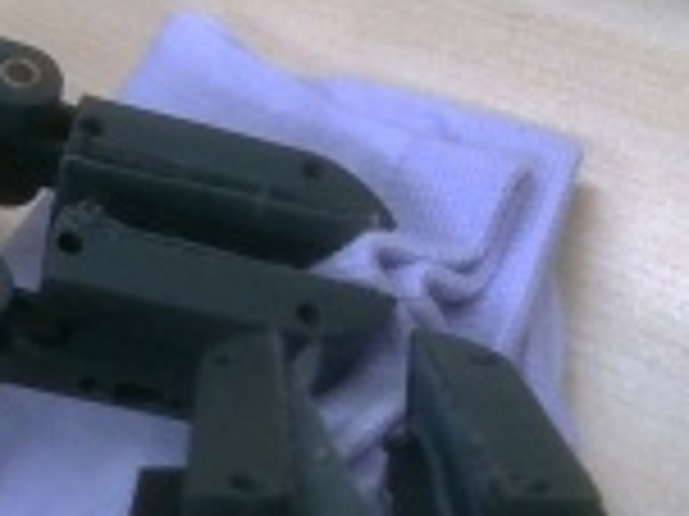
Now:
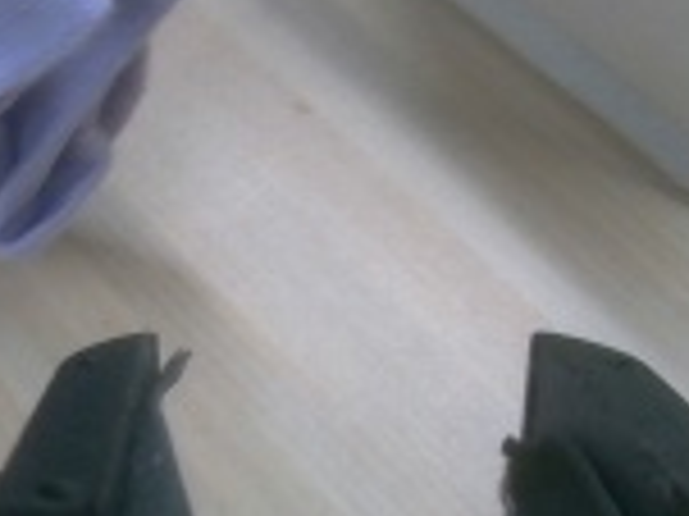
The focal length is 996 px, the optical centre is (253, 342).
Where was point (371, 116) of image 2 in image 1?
out of view
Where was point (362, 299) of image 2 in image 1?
out of view
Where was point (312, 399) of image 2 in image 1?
out of view
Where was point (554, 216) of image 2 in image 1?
out of view
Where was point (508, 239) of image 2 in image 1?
out of view
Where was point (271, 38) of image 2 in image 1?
out of view
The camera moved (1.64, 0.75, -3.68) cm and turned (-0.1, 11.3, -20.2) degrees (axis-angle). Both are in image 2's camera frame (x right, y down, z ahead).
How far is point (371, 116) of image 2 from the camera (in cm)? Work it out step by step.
In image 1: out of view, so can't triangulate
Depth by eye ~ 19.5 cm
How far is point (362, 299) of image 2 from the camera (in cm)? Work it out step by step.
In image 1: out of view, so can't triangulate
Depth by eye ~ 18.1 cm
